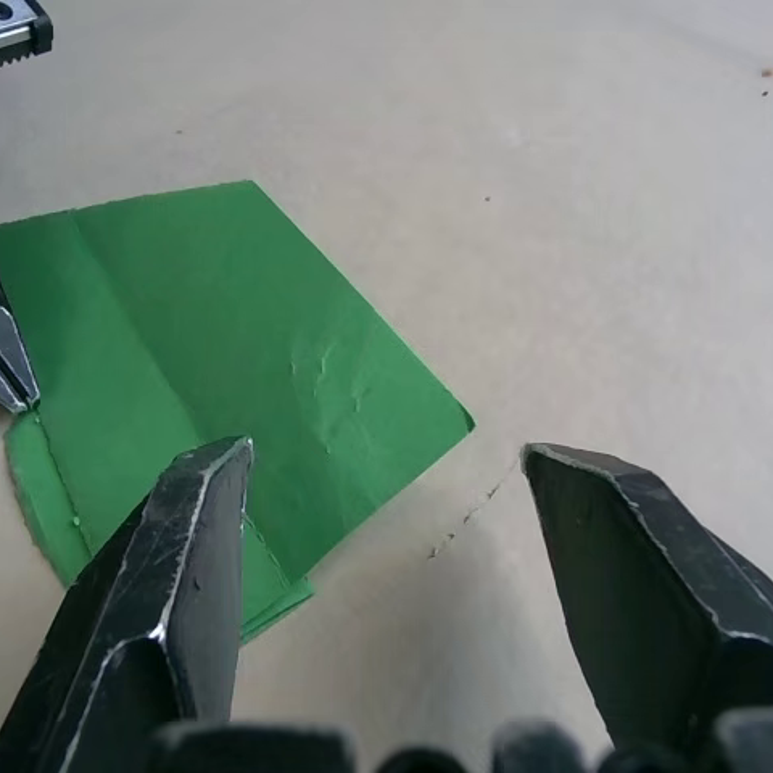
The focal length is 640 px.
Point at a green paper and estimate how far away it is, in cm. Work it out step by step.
Location: (186, 322)
Endpoints: (29, 524), (319, 254)
Size in pixels = √((319 - 29)² + (524 - 254)²) = 396 px
True size ≈ 9.4 cm
Distance = focal length × true size / size in pixels = 640 × 9.4 / 396 = 15.2 cm
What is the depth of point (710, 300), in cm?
15.2
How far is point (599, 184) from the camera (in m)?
0.17
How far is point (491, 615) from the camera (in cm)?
11.2
